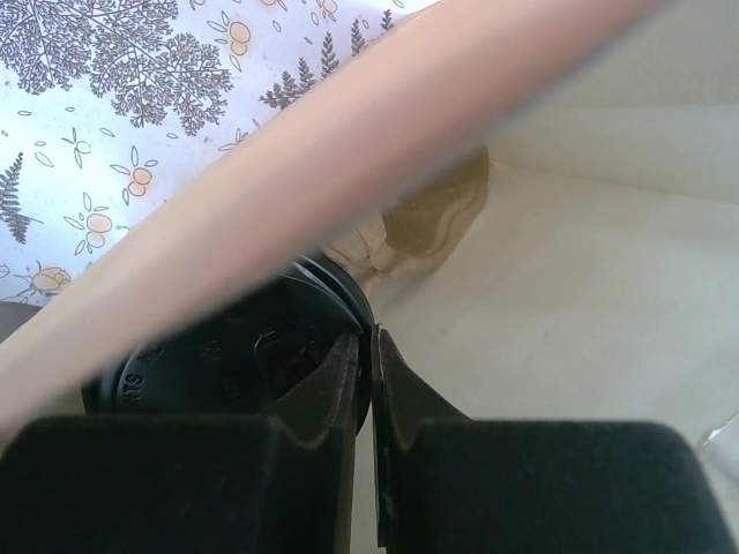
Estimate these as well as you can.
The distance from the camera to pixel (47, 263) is 25.6 centimeters.
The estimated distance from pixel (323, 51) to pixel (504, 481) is 27.3 centimeters.
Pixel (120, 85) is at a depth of 23.9 centimeters.
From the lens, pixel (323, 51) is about 25.9 centimeters away.
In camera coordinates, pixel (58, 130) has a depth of 23.8 centimeters.
